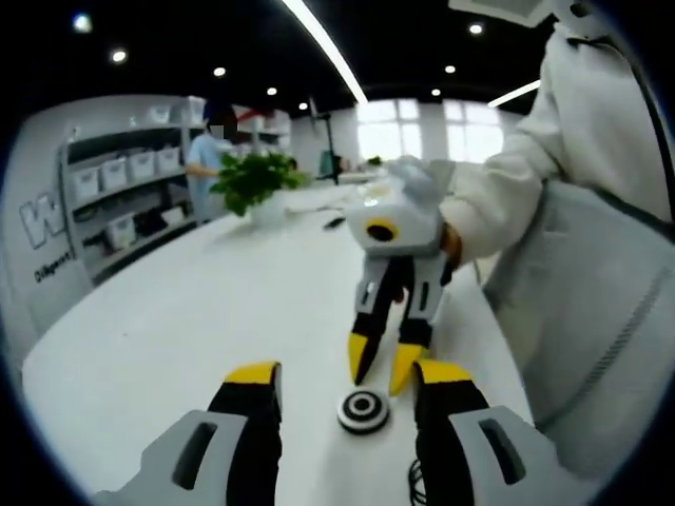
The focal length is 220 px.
### If I'm looking through this camera, how far away is pixel [250, 208], in millimeters? No need to be exact. Answer in a sentence.
I'd estimate 764 mm.

### What's the as-the-crow-flies distance from pixel [249, 135] to pixel [377, 187], in millimeters? No need to be exact. Answer in a sentence.
I'd say 3955 mm.

### How far is pixel [287, 431] from where the picture was taken, in millimeters? No need to be exact. Answer in a sentence.
It's about 143 mm away.

### 400 mm — is pixel [192, 237] closer than that to the camera? Return a boolean.
false

